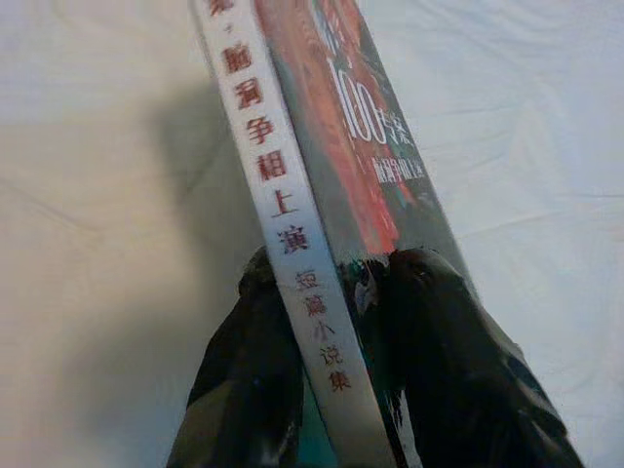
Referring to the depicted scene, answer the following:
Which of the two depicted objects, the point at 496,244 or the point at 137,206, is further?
the point at 496,244

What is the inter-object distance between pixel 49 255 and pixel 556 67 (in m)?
0.316

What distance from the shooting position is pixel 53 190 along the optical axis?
6.01 inches

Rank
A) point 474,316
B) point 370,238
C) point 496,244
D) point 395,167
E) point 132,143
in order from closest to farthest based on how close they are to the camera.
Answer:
point 474,316 → point 370,238 → point 395,167 → point 132,143 → point 496,244

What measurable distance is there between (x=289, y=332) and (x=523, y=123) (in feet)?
0.767

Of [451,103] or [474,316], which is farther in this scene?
[451,103]

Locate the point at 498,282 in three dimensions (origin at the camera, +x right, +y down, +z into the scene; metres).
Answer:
(0.092, 0.023, 0.199)

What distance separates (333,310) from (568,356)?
0.606ft

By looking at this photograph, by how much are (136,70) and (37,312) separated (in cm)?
11.2

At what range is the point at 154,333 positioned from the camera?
14.5 centimetres

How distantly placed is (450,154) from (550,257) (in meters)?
0.077

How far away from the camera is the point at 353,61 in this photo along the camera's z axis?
0.141 metres

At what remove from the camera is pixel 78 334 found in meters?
0.139

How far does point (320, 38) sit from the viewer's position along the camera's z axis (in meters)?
0.116

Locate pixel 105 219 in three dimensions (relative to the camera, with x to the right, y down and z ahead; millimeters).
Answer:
(-82, -6, 155)

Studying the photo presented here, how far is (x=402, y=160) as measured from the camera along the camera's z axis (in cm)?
15.9

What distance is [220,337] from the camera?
69mm

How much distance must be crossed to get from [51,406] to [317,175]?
0.405 ft

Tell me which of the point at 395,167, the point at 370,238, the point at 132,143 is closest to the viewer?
the point at 370,238

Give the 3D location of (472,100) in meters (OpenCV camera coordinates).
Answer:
(0.094, -0.081, 0.237)

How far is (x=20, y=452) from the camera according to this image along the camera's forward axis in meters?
0.124

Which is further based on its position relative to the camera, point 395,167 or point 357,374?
point 395,167

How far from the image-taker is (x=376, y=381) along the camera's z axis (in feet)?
0.229
